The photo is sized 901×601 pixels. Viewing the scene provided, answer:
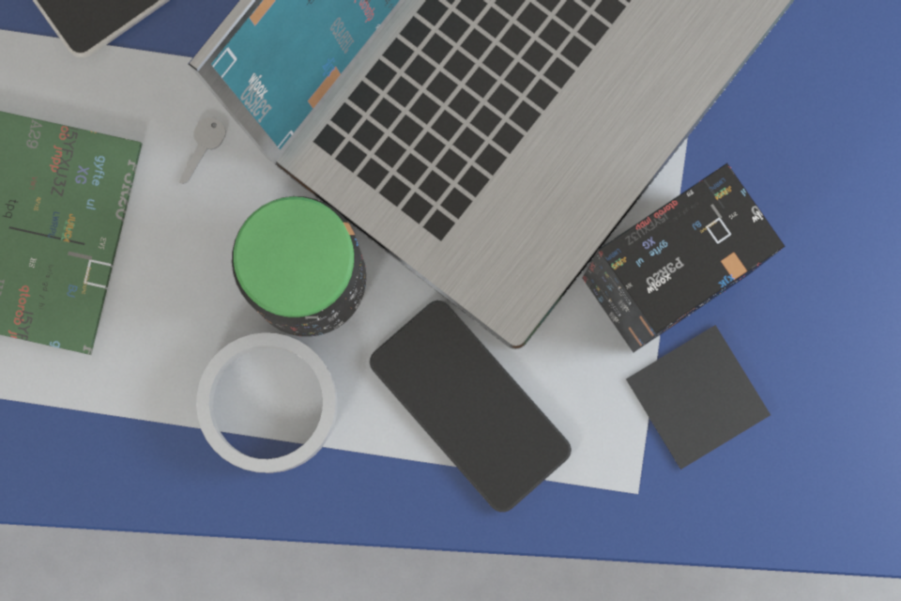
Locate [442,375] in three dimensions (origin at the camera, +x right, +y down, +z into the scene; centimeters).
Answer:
(-0.5, 5.0, 136.0)

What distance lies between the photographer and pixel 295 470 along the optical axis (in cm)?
136.3

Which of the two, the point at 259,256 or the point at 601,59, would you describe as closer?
the point at 259,256

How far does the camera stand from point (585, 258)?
53.70 inches

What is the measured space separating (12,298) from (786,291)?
1.724 feet

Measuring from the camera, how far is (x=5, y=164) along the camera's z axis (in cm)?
137.4

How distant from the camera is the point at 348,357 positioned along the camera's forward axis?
1369mm

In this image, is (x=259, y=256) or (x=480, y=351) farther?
(x=480, y=351)

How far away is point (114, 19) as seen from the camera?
1.385 metres

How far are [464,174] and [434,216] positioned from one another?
0.117ft

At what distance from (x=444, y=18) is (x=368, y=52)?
0.057 meters

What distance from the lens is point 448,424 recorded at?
4.450 ft

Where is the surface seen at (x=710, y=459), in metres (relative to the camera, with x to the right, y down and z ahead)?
(0.176, 0.108, 1.364)

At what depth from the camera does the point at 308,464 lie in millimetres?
1364

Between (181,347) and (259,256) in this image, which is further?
(181,347)

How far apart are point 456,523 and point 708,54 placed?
14.26 inches

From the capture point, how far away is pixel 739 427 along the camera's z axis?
4.467 feet

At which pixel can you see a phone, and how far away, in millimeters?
(470, 406), 1358 millimeters
